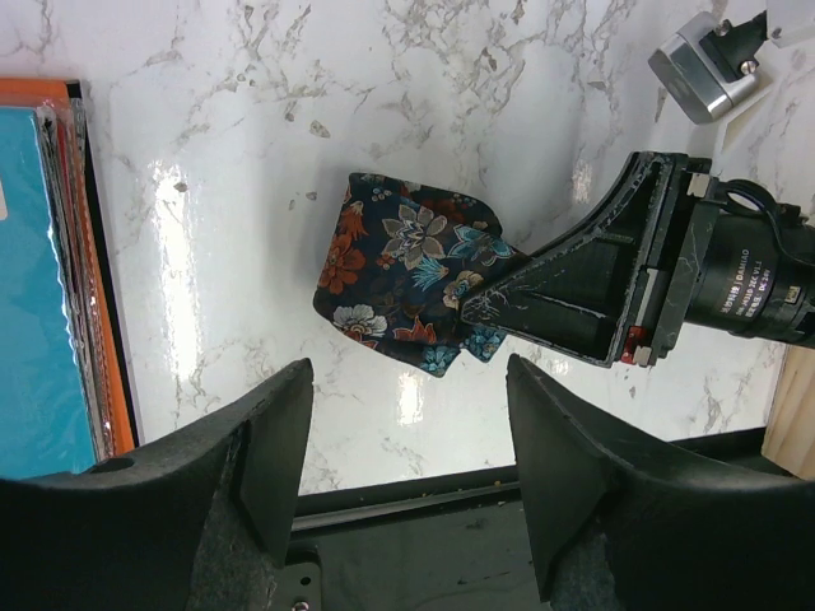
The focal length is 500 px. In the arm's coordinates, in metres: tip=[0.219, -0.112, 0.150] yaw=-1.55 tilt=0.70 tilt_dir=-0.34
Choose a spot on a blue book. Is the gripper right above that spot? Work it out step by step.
Blue book: at (43, 407)
Where the gripper would land: (353, 302)
Gap right in the picture ~ -0.138 m
Gap up in the picture ~ -0.039 m
Picture right, in the arm's axes = (cos(yaw), sin(yaw)) = (cos(-1.55), sin(-1.55)) = (0.021, -1.000)
Picture up, in the arm's axes = (-sin(yaw), cos(yaw)) = (1.000, 0.021)
Move = gap right * picture right + gap up * picture up = -0.138 * (0.021, -1.000) + (-0.039) * (1.000, 0.021) = (-0.042, 0.137) m
Goal = tip + move = (0.219, -0.112) + (-0.042, 0.137) = (0.177, 0.025) m
Length of the move = sqrt((-0.042)**2 + 0.137**2) = 0.143 m
Lined up (within 0.02 m)? 0.143 >= 0.02, so no
